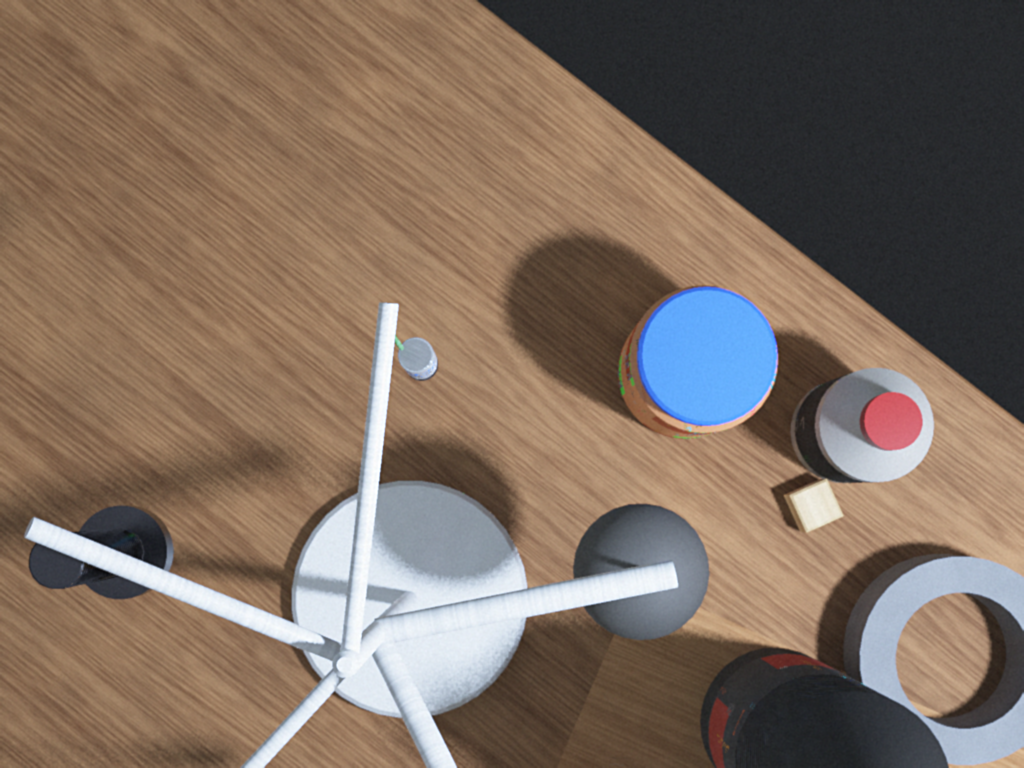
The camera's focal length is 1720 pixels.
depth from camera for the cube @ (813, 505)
39.2 in
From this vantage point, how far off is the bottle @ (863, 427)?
35.0 in
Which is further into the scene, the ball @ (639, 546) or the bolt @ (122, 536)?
the ball
